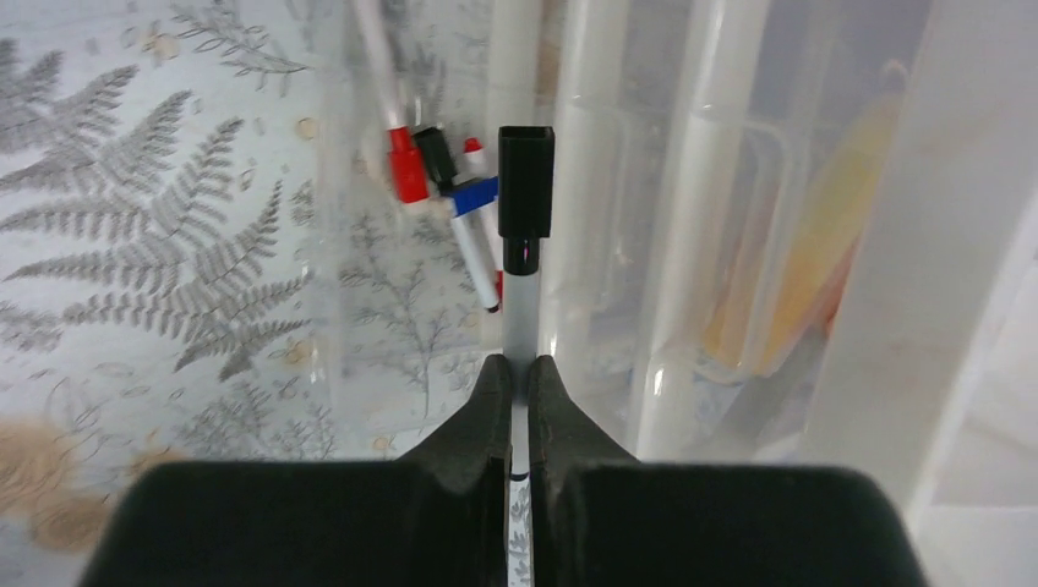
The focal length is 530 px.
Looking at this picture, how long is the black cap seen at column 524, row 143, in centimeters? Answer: approximately 2.4 centimetres
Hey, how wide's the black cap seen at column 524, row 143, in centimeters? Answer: approximately 1.1 centimetres
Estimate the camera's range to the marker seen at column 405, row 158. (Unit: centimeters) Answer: approximately 23.8 centimetres
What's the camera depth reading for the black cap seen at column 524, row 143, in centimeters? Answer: approximately 11.1 centimetres
